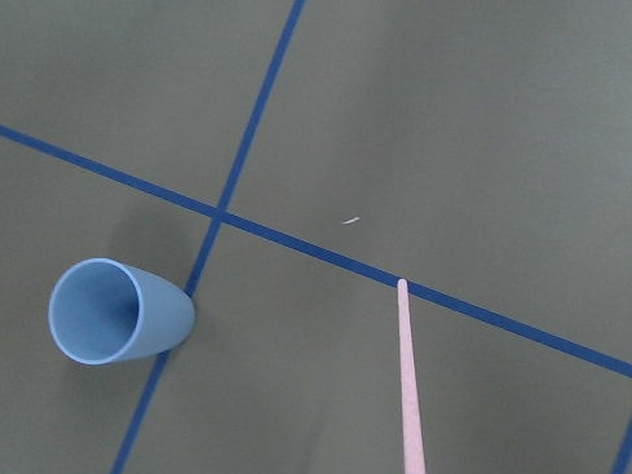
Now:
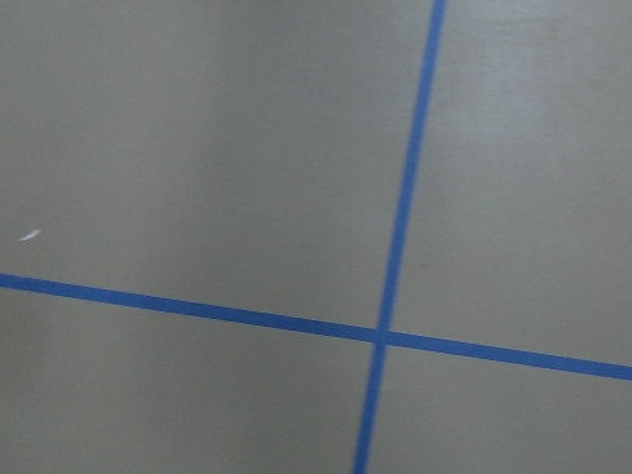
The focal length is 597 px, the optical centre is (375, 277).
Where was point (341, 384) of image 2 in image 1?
[604, 412]
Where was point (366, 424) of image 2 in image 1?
[620, 454]
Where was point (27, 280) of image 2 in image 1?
[342, 258]
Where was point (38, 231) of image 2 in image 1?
[357, 218]
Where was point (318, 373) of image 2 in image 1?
[583, 397]
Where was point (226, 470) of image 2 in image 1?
[482, 462]
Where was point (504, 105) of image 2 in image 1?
out of view
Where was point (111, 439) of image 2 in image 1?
[387, 409]
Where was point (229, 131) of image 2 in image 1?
[542, 161]
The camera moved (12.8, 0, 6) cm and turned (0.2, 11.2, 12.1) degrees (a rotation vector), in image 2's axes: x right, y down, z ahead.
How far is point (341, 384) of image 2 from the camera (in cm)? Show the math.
In image 1: (604, 412)
Lens distortion: small
With the camera's turn undone = (604, 412) rotated by (-0.2, -11.2, -12.1) degrees = (500, 370)
Parallax in x = 500 − 341 = 159 px
Pixels from centre = 500 − 375 = 125 px
Depth = (focal length × move right − pixels from centre × move ahead) / parallax = (597 × 12.8 − 125 × 6) / 159 = (7641.6 − 750) / 159 = 6891.6 / 159 = 43.3 cm
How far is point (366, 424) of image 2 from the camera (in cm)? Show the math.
In image 1: (620, 454)
Lens distortion: small
With the camera's turn undone = (620, 454) rotated by (-0.2, -11.2, -12.1) degrees = (522, 405)
Parallax in x = 522 − 366 = 156 px
Pixels from centre = 522 − 375 = 147 px
Depth = (focal length × move right − pixels from centre × move ahead) / parallax = (597 × 12.8 − 147 × 6) / 156 = (7641.6 − 882) / 156 = 6759.6 / 156 = 43.3 cm
